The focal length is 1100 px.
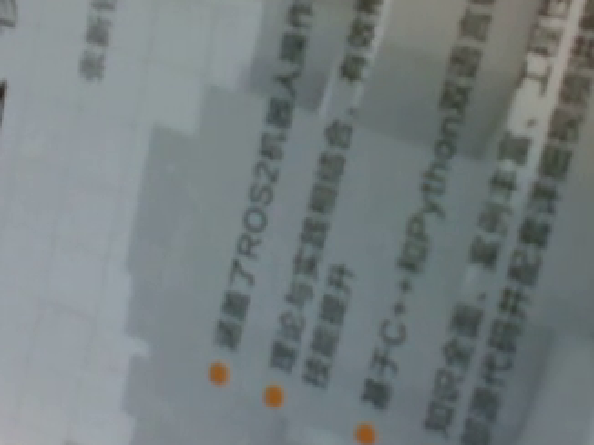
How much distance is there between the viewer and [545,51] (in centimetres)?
11.3

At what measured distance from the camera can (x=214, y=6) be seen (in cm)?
12.8

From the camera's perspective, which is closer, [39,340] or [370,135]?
[370,135]

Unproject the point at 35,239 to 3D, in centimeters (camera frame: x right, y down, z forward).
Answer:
(-3.2, 0.2, 14.1)

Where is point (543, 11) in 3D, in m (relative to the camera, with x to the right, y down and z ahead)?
(0.025, -0.022, 0.113)

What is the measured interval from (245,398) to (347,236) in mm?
23

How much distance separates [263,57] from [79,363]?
45 millimetres

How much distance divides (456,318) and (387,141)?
2.1 cm

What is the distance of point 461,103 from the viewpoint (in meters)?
0.117

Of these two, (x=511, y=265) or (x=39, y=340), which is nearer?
(x=511, y=265)

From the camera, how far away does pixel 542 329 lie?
4.53 inches

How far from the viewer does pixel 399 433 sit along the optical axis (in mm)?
122

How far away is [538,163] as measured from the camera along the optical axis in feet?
0.374

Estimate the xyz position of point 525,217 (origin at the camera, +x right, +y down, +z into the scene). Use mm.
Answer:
(24, -1, 115)

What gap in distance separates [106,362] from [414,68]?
0.053m

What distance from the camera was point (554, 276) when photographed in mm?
114

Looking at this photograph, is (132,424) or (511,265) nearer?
(511,265)

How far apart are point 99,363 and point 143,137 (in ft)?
0.094

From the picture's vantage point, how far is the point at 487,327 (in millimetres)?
117

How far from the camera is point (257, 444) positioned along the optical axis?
130 mm
